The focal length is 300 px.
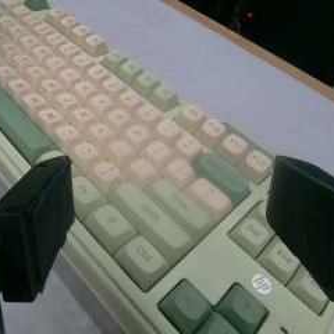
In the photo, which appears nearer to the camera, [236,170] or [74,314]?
[74,314]

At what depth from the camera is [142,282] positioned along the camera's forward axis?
13.8 centimetres

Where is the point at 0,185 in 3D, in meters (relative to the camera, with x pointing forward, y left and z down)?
(0.177, 0.101, 0.011)

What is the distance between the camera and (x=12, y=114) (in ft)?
0.599

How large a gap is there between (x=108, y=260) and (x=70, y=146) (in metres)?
0.073

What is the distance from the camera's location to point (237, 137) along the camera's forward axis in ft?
0.695

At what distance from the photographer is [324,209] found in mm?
78

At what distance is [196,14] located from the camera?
53.3cm

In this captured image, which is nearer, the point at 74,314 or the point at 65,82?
the point at 74,314

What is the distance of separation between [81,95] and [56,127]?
0.126 ft

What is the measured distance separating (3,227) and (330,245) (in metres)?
0.077

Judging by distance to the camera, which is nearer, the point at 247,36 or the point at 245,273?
the point at 245,273

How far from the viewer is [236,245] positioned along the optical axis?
0.546 ft

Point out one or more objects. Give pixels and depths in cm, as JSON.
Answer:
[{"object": "keyboard", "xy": [82, 103], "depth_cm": 21.2}]

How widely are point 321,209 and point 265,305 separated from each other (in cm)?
8.9

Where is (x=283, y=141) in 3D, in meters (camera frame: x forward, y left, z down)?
(0.302, -0.112, -0.025)

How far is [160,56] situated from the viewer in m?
0.357

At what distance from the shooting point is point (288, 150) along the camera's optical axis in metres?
0.293
